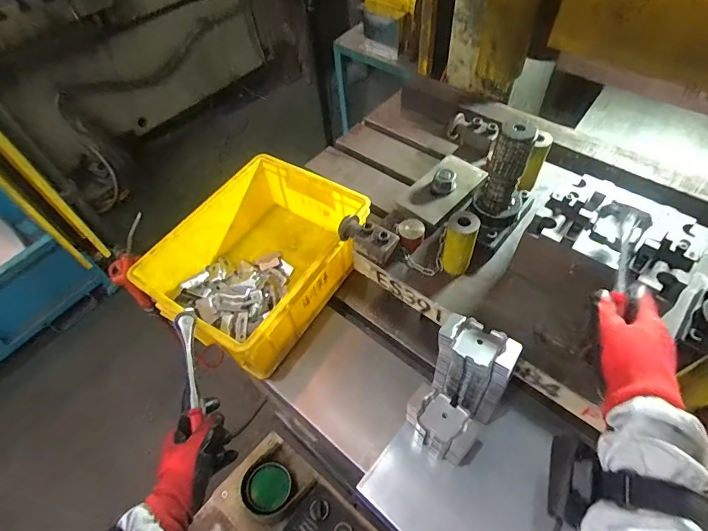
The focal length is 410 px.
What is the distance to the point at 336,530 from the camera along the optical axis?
0.637 metres

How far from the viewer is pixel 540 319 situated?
21.29 inches

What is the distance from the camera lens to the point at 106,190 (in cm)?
244.4

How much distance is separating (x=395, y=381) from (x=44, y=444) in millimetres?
1747

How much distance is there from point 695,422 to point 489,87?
880 millimetres

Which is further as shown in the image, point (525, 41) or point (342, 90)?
point (342, 90)

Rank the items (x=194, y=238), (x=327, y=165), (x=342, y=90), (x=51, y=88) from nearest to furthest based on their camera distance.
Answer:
(x=194, y=238) → (x=327, y=165) → (x=342, y=90) → (x=51, y=88)

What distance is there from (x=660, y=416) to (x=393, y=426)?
1.193 feet

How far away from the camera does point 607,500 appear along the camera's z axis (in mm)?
313

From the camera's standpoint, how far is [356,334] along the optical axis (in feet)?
2.281

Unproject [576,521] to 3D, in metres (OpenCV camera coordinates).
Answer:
(0.176, 0.203, 0.322)

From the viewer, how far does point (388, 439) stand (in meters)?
0.592

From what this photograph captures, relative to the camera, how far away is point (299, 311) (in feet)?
2.180

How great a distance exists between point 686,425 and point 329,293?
52.4 cm

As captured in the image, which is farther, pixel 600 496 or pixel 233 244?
pixel 233 244

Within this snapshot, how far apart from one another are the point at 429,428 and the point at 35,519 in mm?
2056

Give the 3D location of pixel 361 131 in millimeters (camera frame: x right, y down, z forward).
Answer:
(19, -329, 1001)

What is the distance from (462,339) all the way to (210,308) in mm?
412

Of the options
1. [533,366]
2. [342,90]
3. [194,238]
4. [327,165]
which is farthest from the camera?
[342,90]

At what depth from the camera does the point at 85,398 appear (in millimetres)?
1670

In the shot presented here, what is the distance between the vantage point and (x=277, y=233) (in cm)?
83.7

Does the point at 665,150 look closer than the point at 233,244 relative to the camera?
No

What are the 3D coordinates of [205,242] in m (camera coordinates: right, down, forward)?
(-0.277, -0.043, 0.756)
